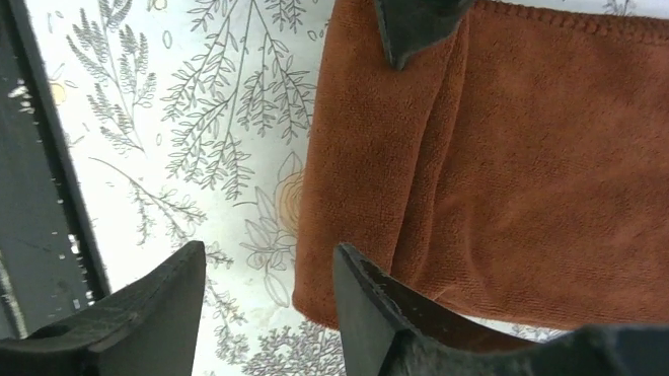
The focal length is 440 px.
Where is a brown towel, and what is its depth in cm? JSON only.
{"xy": [501, 168], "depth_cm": 19.8}
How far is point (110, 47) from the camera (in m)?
0.21
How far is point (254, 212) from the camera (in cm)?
22.0
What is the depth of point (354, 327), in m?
0.11
